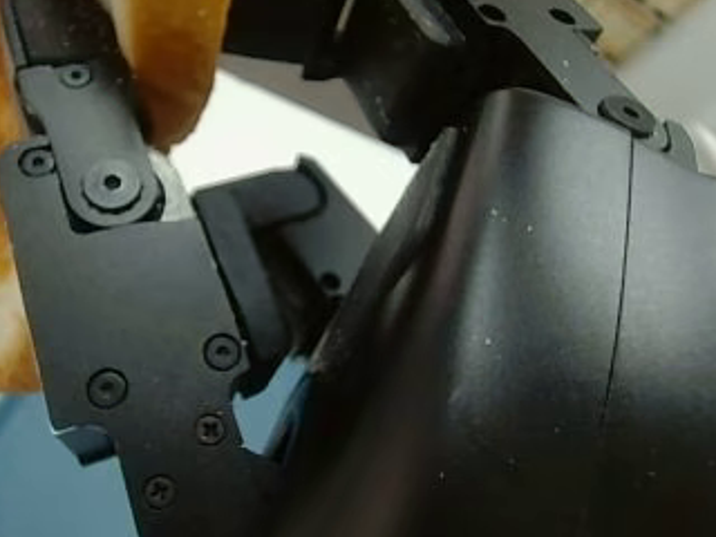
(1) ok so pixel (679,59) and pixel (41,112), which one is further away from the camera in this shot
Solution: pixel (679,59)
(2) Of pixel (636,77) and pixel (30,189), which sits deeper in the scene?
Solution: pixel (636,77)
(3) Kindly provide the distance between pixel (520,479) and pixel (146,397).
Solution: approximately 3.6 cm
(4) Range to pixel (643,309)?
Solution: approximately 6.8 cm
